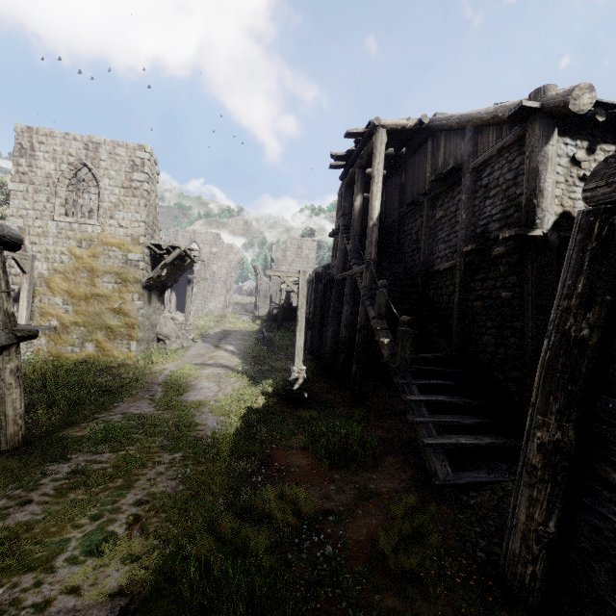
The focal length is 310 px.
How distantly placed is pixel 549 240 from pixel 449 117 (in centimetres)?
663

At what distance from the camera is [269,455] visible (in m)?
7.05

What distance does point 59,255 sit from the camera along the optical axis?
50.4 ft

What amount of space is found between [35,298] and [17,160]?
6792 mm

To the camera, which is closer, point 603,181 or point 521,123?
point 603,181

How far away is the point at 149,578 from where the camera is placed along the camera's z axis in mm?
3641

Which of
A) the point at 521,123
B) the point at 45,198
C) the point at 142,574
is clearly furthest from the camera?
the point at 45,198

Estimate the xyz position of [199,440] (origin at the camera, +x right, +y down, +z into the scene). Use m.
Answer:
(-2.60, 3.17, 7.39)

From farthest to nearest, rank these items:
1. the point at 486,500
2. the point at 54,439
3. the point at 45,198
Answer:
the point at 45,198
the point at 54,439
the point at 486,500

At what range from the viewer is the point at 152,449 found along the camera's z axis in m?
6.84

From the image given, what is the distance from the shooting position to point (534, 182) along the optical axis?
679 cm

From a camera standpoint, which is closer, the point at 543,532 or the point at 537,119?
the point at 543,532

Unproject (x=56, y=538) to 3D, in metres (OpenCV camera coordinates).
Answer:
(-3.44, 3.15, 4.21)

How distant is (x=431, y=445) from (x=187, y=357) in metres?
13.9

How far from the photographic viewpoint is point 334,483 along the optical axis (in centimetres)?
614

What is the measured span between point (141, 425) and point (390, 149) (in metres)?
14.5

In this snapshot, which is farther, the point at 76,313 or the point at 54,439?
the point at 76,313

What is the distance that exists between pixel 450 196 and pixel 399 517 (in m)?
9.48

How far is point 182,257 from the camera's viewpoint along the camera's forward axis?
1894cm

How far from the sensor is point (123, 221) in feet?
52.5

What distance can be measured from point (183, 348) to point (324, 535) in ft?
54.1

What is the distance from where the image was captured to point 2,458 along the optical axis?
6.25 metres

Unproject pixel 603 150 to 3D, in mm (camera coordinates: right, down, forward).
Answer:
(6884, -3660, 7164)
